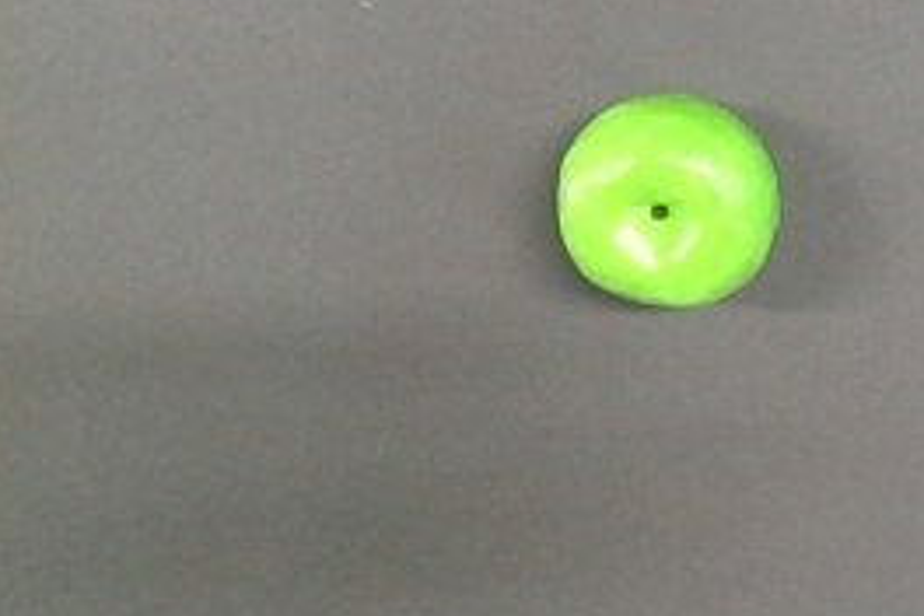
If the left and right halves of the photo were swapped, would the apple end up in the left half? yes
If the image were rotated a full 360 degrees, which side would the apple be on, right or left? right
